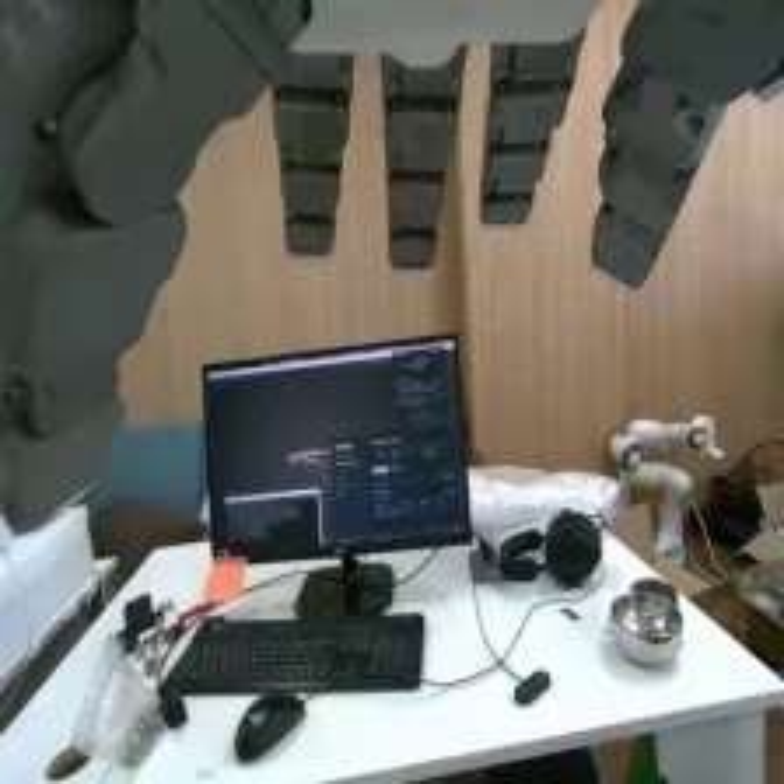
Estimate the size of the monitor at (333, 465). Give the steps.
Physical size ≈ 53.3 cm
Edges: (207, 474), (462, 456)
Size in pixels = √((462 − 207)² + (474 − 456)²) = 256 px
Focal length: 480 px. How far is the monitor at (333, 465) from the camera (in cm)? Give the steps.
Depth = focal length × physical size / size in pixels = 480 × 53.3 / 256 = 99.9 cm
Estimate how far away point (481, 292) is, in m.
2.593
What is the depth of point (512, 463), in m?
2.669
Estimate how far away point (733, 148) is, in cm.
284.3
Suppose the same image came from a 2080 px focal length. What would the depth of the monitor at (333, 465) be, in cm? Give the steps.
Depth = focal length × physical size / size in pixels = 2080 × 53.3 / 256 = 433.1 cm
